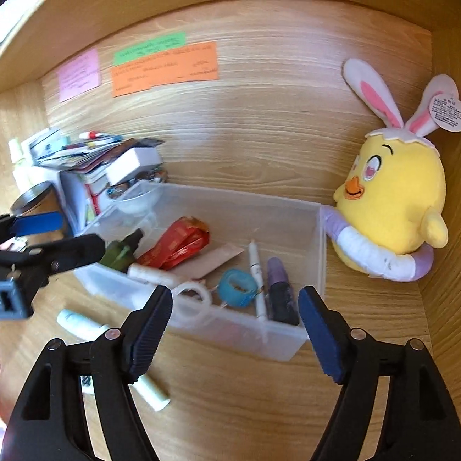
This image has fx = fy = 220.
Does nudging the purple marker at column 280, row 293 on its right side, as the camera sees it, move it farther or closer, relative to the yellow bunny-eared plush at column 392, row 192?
farther

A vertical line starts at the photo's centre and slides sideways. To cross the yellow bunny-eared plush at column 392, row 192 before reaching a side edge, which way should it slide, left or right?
right

